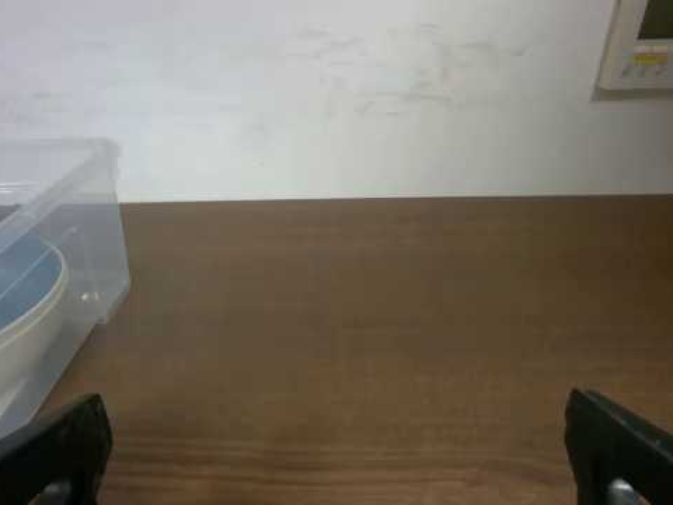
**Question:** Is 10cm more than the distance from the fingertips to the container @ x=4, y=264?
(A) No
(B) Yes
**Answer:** (A)

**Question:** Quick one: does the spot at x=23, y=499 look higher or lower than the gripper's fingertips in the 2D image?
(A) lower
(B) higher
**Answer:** (A)

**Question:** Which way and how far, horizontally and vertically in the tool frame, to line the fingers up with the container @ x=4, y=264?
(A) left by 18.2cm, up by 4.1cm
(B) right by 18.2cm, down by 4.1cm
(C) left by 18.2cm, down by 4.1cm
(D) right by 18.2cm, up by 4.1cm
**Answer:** (C)

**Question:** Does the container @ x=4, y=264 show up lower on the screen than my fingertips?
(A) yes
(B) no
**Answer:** (B)

